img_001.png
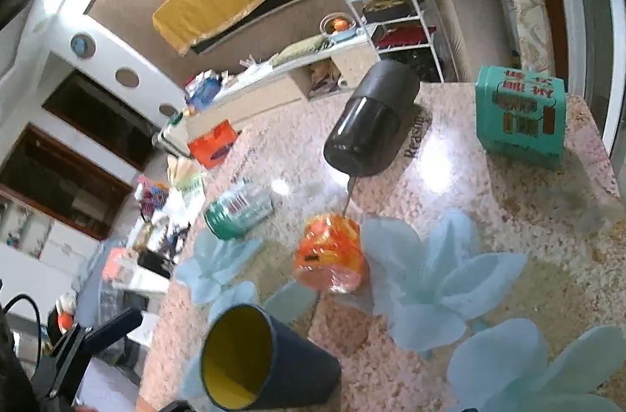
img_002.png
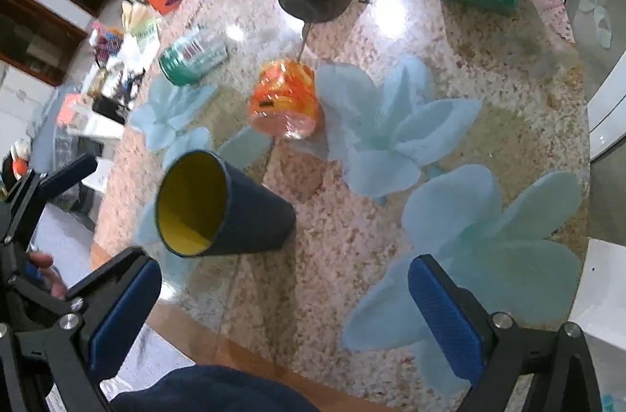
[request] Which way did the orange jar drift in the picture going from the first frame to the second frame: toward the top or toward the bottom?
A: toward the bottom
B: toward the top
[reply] B
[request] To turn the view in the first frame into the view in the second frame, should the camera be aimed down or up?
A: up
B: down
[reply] B
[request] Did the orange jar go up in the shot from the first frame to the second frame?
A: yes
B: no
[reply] A
